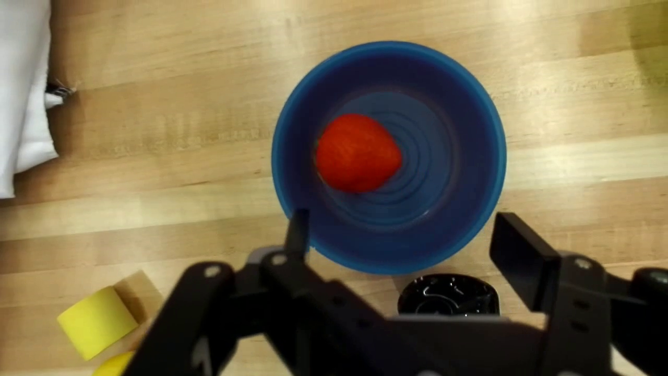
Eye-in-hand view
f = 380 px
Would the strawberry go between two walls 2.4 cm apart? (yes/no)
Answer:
No.
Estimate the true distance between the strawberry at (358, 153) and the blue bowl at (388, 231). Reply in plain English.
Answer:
The Euclidean distance from the strawberry at (358, 153) to the blue bowl at (388, 231) measures 6.0 cm.
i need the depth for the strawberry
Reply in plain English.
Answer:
The strawberry lies at roughly 21.2 cm from the camera.
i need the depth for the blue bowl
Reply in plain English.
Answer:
The image puts the blue bowl at a depth of 24.3 cm.
